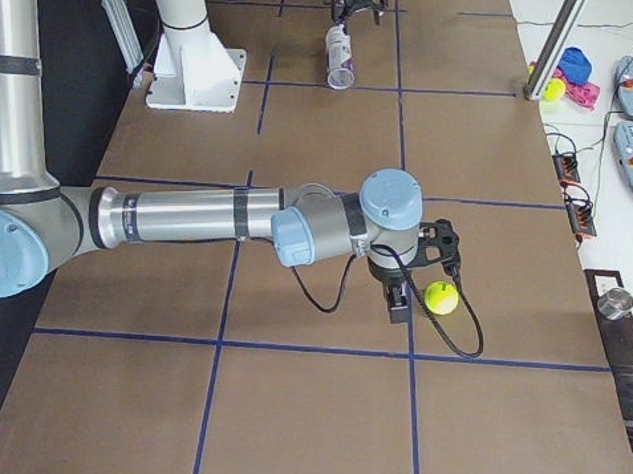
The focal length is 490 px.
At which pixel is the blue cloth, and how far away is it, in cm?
(575, 65), 165.8 cm
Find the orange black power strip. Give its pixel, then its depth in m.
(580, 213), 1.286 m
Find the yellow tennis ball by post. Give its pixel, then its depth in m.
(555, 88), 1.552 m
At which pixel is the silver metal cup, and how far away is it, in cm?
(613, 303), 108.0 cm
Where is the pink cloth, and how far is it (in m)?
(587, 94), 1.571 m
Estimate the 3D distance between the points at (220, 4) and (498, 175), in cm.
110.5
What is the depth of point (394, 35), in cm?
162.3
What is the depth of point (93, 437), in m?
0.919
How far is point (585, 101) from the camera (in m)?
1.568
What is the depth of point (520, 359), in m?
1.004
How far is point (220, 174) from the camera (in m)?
1.273
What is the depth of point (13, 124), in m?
0.574
